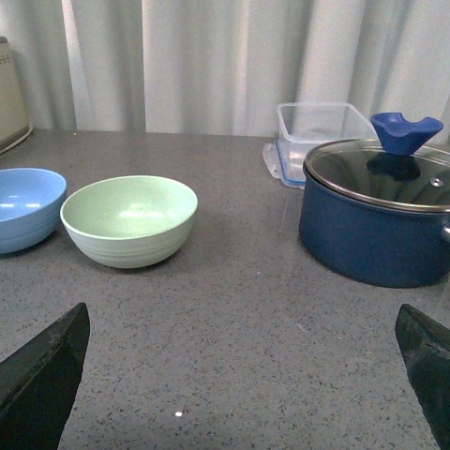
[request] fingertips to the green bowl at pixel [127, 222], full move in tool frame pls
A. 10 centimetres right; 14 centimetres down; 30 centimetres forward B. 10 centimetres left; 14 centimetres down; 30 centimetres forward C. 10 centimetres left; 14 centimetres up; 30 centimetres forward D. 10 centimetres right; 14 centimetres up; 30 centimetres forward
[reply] B
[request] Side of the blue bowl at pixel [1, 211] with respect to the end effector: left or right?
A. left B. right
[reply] A
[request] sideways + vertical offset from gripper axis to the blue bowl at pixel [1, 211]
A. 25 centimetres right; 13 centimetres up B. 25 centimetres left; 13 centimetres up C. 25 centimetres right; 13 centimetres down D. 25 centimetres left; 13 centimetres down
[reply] D
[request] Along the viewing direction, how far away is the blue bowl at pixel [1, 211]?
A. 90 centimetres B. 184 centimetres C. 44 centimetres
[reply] C
